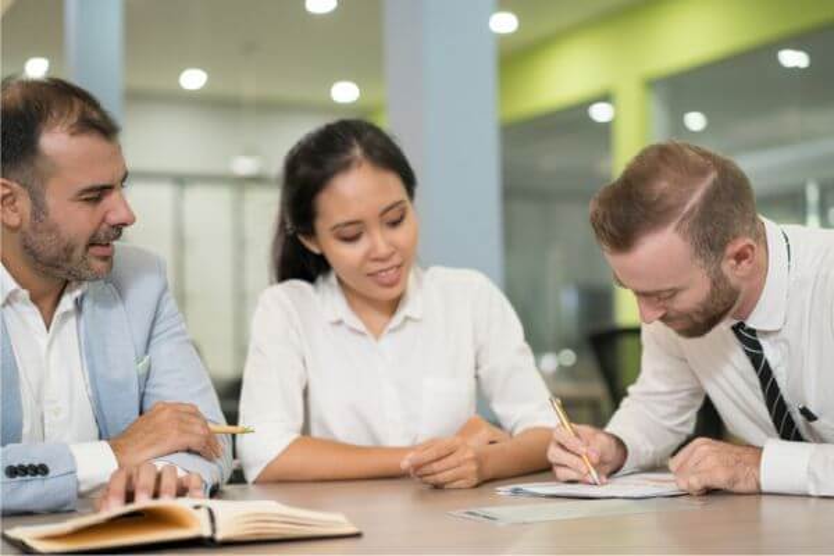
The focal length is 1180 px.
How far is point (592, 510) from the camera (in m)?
1.743
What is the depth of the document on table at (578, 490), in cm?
198.0
